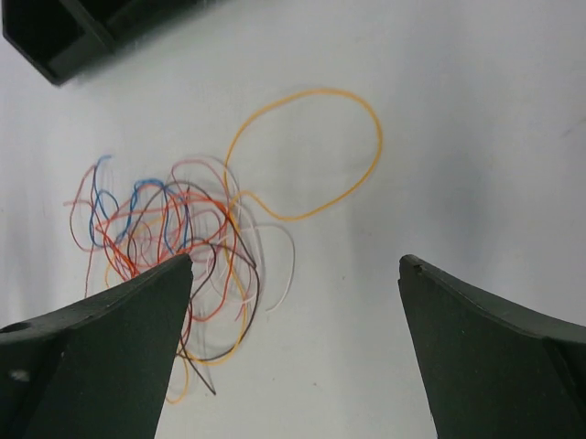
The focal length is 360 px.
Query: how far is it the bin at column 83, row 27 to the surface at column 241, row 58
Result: About 17.6 cm apart.
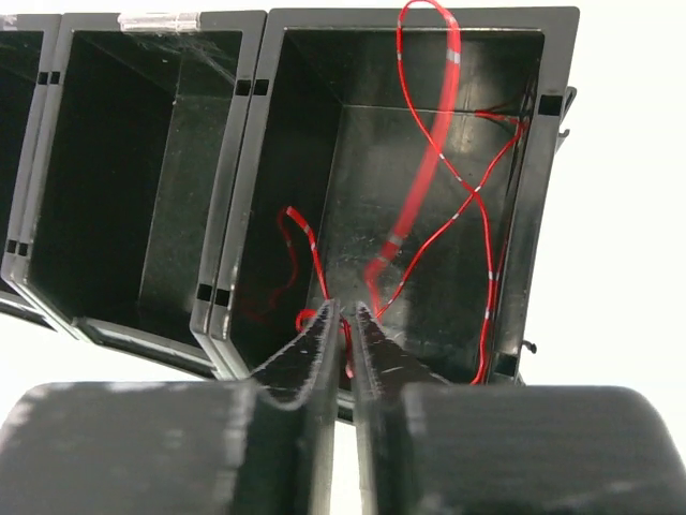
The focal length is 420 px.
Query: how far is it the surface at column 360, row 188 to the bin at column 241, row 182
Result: About 8.1 cm apart.
